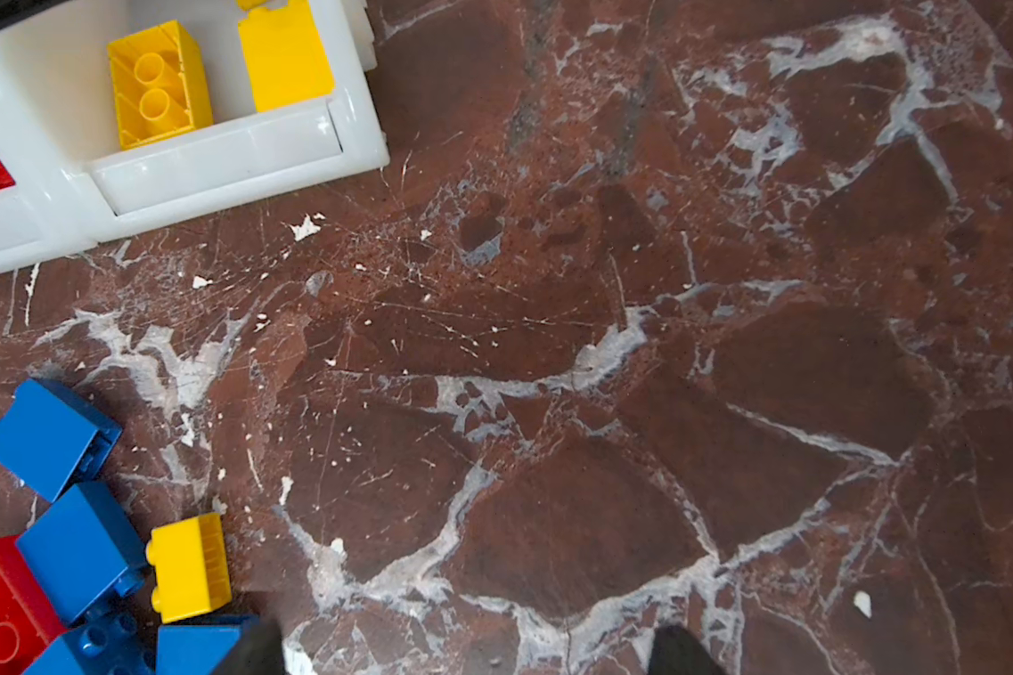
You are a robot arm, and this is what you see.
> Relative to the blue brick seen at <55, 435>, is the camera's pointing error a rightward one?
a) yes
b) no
a) yes
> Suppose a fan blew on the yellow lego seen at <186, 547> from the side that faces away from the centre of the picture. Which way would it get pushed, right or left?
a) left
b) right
b) right
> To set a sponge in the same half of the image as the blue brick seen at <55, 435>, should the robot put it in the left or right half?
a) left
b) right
a) left
